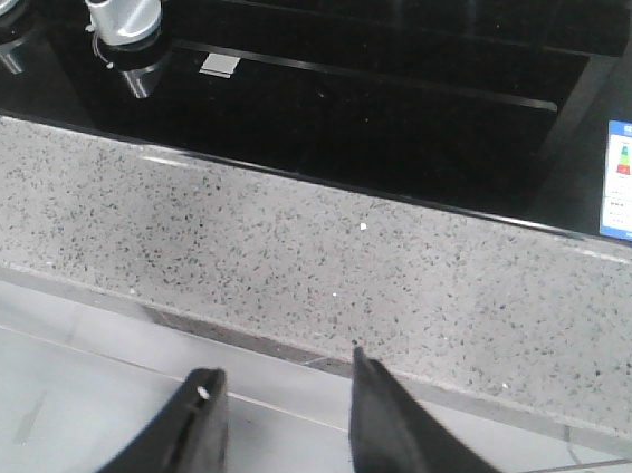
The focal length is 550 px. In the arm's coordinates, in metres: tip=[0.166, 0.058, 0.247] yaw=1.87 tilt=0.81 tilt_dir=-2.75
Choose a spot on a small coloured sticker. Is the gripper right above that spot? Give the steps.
Small coloured sticker: pixel (621, 177)
Going straight down, the gripper lands at: (320, 463)
Gap right in the picture: about 0.152 m
Gap up in the picture: about 0.125 m
Picture right, in the arm's axes = (cos(yaw), sin(yaw)) = (cos(1.87), sin(1.87)) = (-0.295, 0.956)
Picture up, in the arm's axes = (-sin(yaw), cos(yaw)) = (-0.956, -0.295)
Move = gap right * picture right + gap up * picture up = 0.152 * (-0.295, 0.956) + 0.125 * (-0.956, -0.295) = (-0.164, 0.108) m
Goal = tip + move = (0.166, 0.058) + (-0.164, 0.108) = (0.002, 0.166) m
Distance to move = sqrt((-0.164)^2 + 0.108^2) = 0.196 m
Lined up (within 0.02 m)? 0.196 >= 0.02, so no
